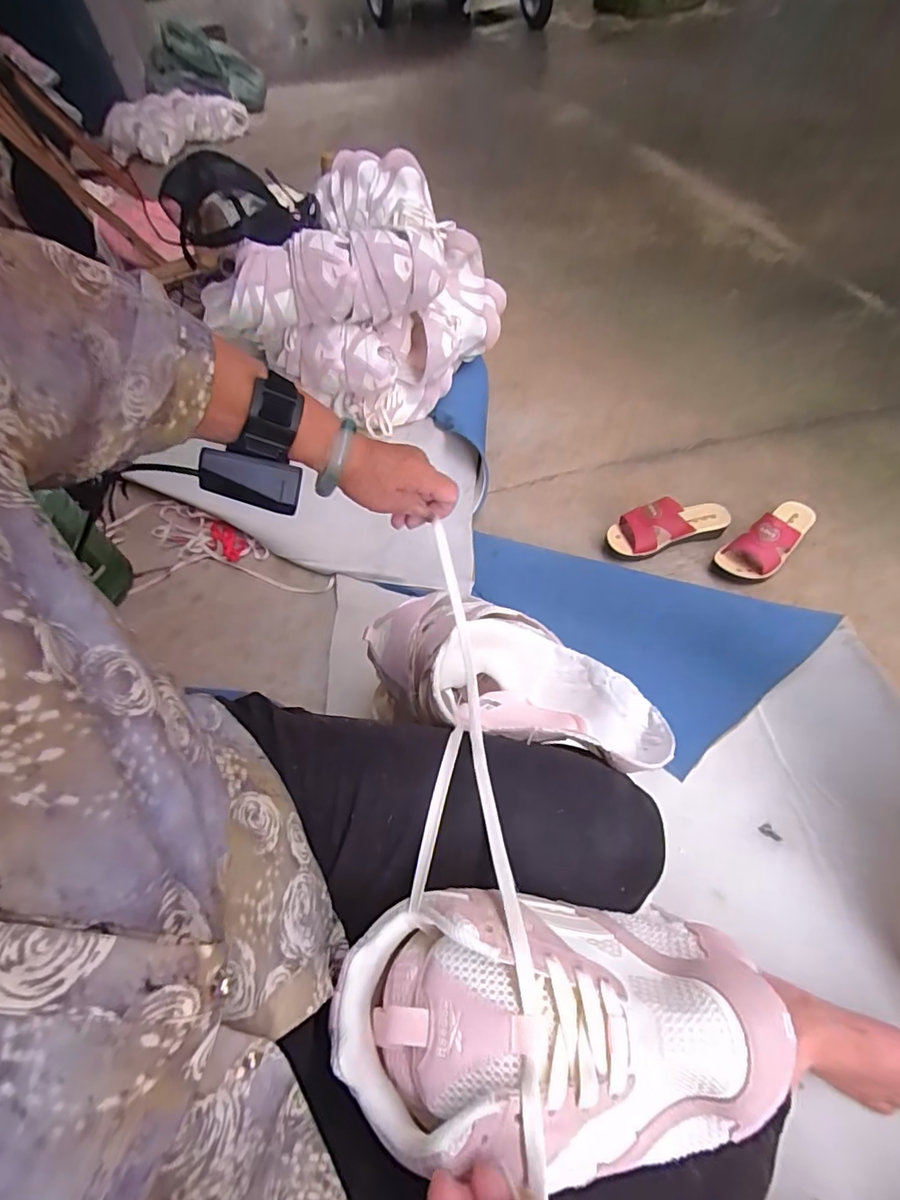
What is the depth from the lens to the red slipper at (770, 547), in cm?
93.1
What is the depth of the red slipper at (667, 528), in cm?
96.5
